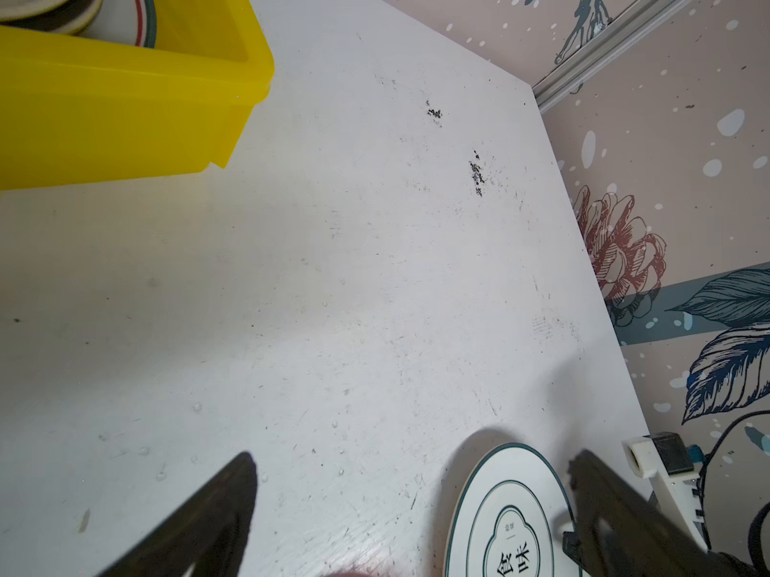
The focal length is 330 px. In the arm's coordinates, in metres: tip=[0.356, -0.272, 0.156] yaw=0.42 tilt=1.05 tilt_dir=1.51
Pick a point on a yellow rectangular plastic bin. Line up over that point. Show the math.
Yellow rectangular plastic bin: pixel (69, 109)
Where the gripper would land: (260, 452)
Error right in the image ≈ -0.112 m
Error up in the image ≈ 0.117 m
Image right, in the arm's axes = (cos(yaw), sin(yaw)) = (cos(0.42), sin(0.42)) = (0.913, 0.408)
Image up, in the arm's axes = (-sin(yaw), cos(yaw)) = (-0.408, 0.913)
Move = error right × image right + error up × image up = -0.112 × (0.913, 0.408) + 0.117 × (-0.408, 0.913) = (-0.150, 0.061) m
Goal = tip + move = (0.356, -0.272) + (-0.150, 0.061) = (0.206, -0.211) m
Distance to move = √((-0.150)² + 0.061²) = 0.162 m
Lined up before moving (within 0.02 m)? 0.162 ≥ 0.02, so no
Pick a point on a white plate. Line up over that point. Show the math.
White plate: pixel (506, 535)
Where the gripper would land: (260, 452)
Error right in the image ≈ 0.219 m
Error up in the image ≈ -0.069 m
Image right, in the arm's axes = (cos(yaw), sin(yaw)) = (cos(0.42), sin(0.42)) = (0.913, 0.408)
Image up, in the arm's axes = (-sin(yaw), cos(yaw)) = (-0.408, 0.913)
Move = error right × image right + error up × image up = 0.219 × (0.913, 0.408) + (-0.069) × (-0.408, 0.913) = (0.228, 0.026) m
Goal = tip + move = (0.356, -0.272) + (0.228, 0.026) = (0.584, -0.246) m
Distance to move = √(0.228² + 0.026²) = 0.229 m
Lined up before moving (within 0.02 m)? 0.229 ≥ 0.02, so no
